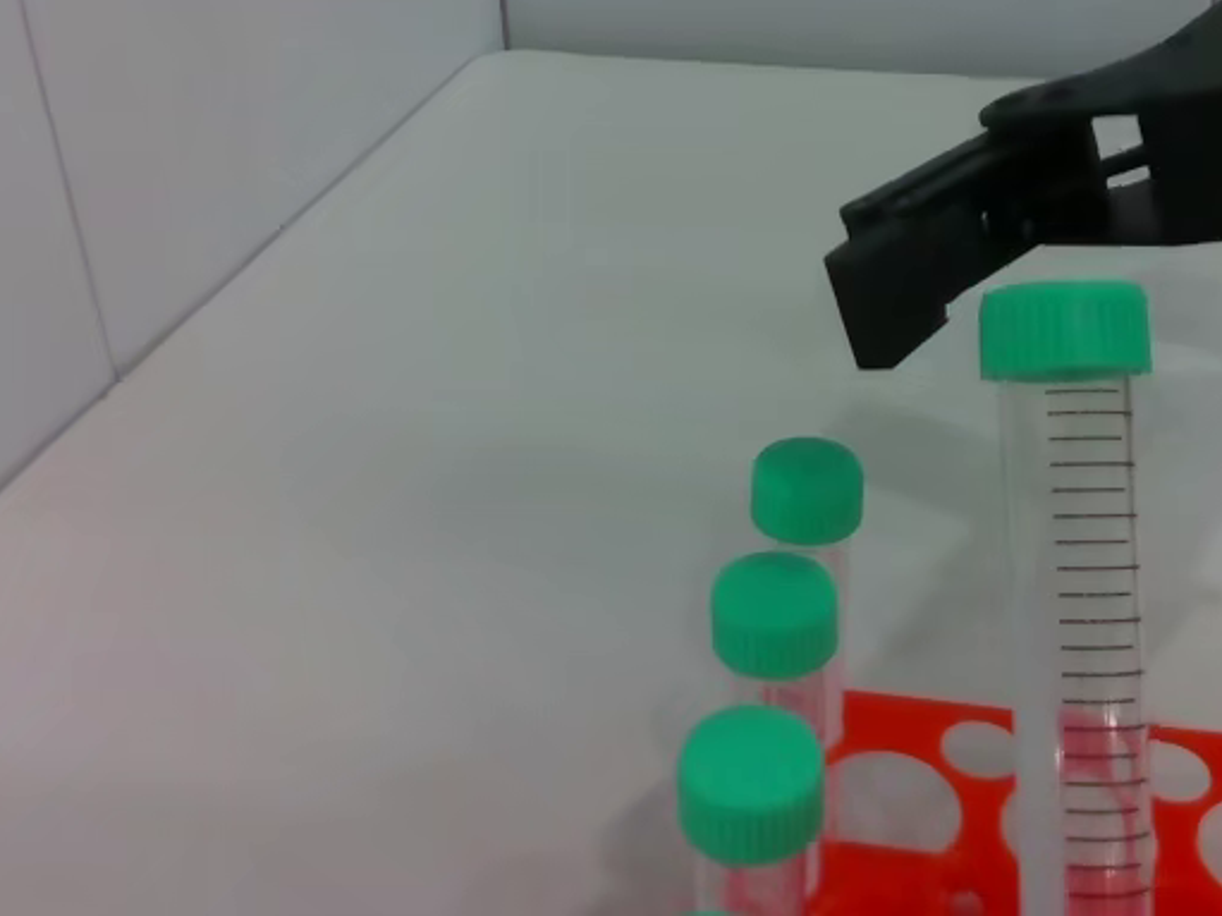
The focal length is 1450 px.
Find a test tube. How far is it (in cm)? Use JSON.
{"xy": [752, 761], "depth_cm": 19.9}
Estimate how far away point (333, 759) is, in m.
0.352
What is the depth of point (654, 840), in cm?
33.2
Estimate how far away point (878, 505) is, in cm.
43.9
